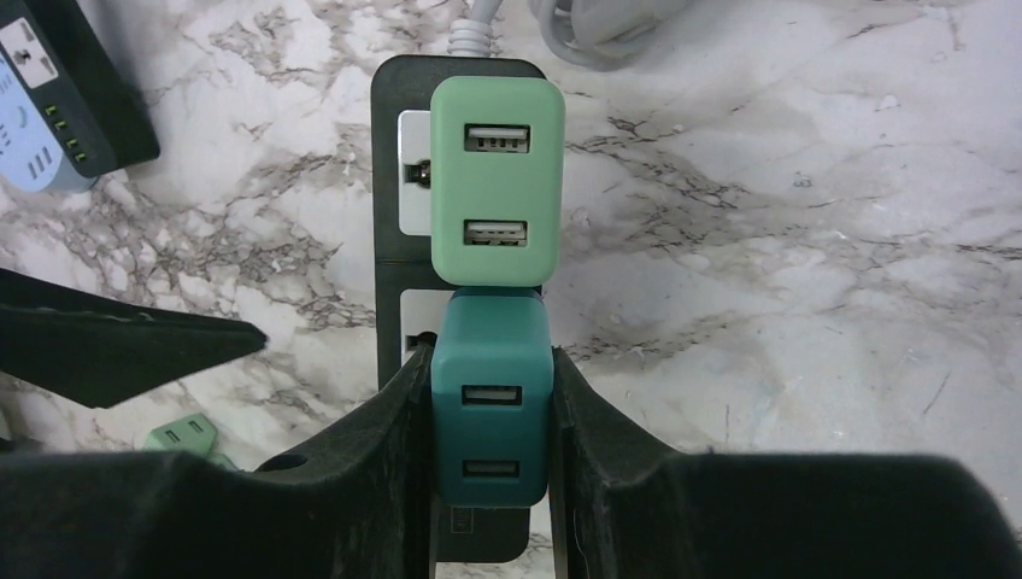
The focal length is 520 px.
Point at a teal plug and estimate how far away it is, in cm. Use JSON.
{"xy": [491, 376], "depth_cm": 10.8}
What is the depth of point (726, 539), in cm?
3.1
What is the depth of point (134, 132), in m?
0.352
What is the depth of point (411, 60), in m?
0.136
